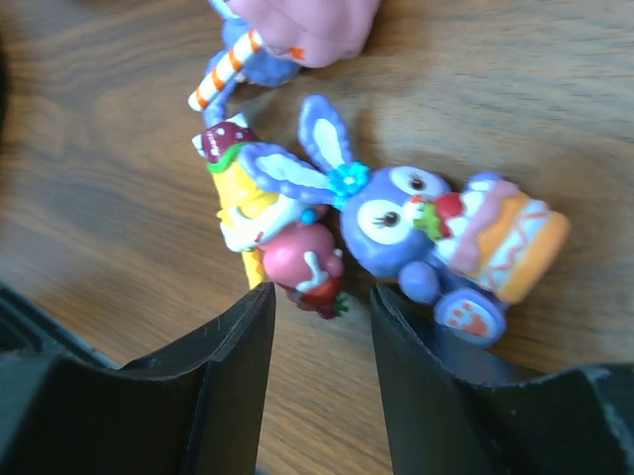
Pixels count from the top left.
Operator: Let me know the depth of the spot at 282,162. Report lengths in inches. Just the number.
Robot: 4.9
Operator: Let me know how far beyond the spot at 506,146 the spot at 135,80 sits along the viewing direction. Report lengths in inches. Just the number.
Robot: 3.8
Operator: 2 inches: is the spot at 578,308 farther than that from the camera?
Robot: yes
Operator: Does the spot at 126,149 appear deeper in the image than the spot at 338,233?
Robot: yes
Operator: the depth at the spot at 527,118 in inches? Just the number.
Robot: 4.4
